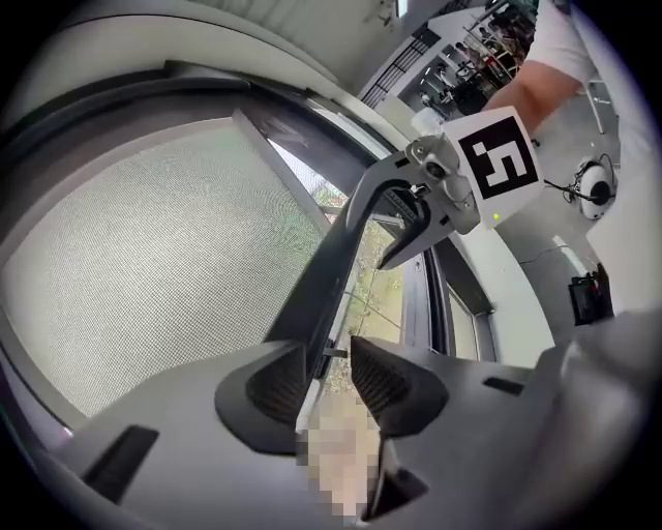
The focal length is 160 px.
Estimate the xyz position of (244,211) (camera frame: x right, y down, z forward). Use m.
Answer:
(-0.223, -0.135, 0.372)

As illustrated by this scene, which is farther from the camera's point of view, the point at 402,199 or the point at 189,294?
the point at 402,199

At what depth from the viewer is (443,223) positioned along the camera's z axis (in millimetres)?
140

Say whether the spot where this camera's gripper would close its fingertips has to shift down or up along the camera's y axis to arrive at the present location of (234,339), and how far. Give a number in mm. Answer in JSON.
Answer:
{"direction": "down", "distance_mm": 104}

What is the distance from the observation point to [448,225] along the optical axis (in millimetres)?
137

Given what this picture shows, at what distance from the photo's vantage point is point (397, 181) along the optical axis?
13.9cm

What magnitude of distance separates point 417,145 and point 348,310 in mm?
490

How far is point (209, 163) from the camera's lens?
0.31 meters

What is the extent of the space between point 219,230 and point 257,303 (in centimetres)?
19.1

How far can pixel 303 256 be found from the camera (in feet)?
1.63

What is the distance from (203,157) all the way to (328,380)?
687mm

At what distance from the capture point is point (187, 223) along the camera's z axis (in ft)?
0.84

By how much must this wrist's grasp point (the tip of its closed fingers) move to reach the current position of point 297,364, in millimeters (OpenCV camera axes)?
(-27, 6, -30)

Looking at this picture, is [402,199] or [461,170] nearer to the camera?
[461,170]

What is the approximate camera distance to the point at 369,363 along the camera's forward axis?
0.08 meters

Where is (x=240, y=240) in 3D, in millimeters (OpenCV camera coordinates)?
(-215, -54, 347)

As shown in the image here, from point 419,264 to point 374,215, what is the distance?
221 millimetres

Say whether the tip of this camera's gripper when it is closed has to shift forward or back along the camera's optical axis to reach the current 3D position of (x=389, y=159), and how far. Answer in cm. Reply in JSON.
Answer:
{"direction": "forward", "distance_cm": 2.2}

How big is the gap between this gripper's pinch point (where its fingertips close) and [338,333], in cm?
38.8

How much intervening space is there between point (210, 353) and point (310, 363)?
0.27m

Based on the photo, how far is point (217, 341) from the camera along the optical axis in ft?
0.81

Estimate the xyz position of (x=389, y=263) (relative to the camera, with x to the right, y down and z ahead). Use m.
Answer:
(0.071, 0.001, 0.177)

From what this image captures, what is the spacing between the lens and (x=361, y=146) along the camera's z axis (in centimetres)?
39.6

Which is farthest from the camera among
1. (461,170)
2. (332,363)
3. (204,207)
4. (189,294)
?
(332,363)

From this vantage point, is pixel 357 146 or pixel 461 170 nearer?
pixel 461 170

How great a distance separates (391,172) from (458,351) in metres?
0.83

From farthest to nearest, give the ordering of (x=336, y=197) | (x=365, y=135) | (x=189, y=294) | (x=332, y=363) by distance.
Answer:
(x=365, y=135) > (x=336, y=197) > (x=332, y=363) > (x=189, y=294)
